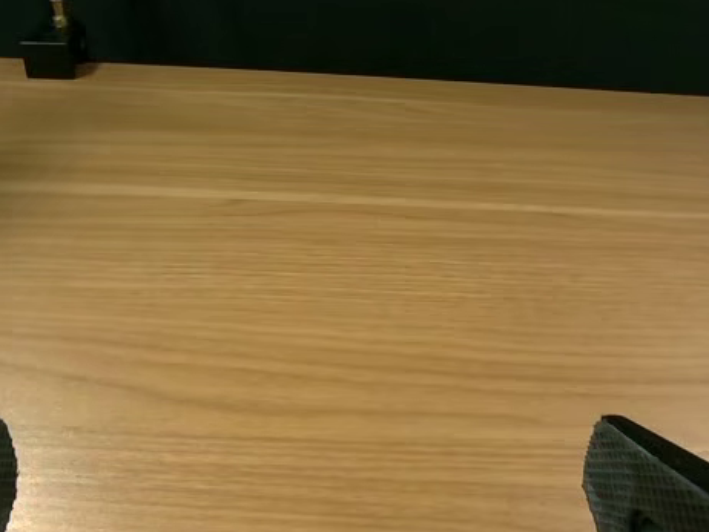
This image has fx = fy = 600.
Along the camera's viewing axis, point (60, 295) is 31.5cm out.
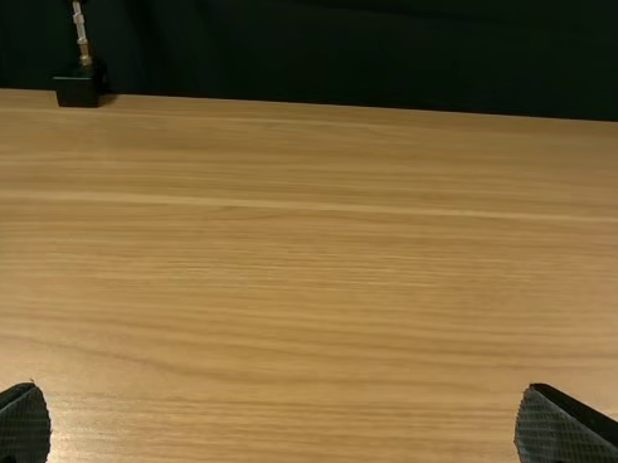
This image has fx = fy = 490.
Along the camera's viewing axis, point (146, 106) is 56.5cm out.
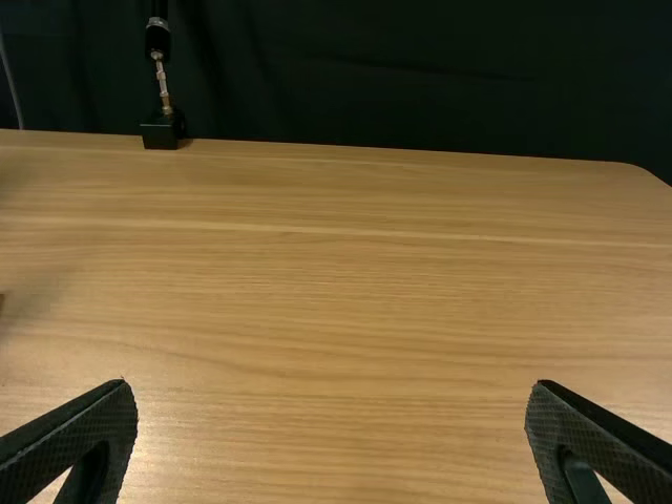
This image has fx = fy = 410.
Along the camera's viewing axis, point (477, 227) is 43.9cm out.
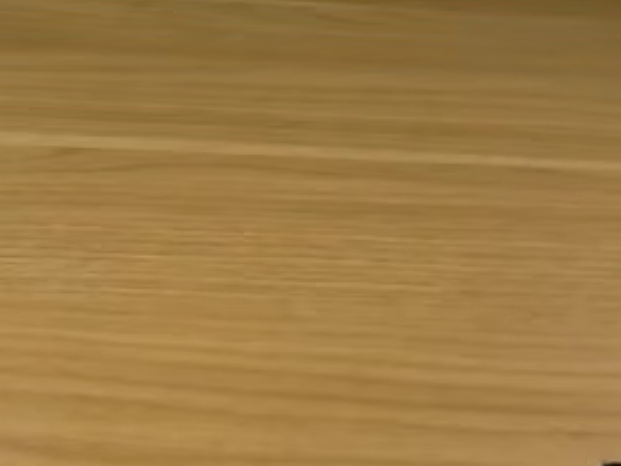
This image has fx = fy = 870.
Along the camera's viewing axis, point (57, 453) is 26.6cm out.
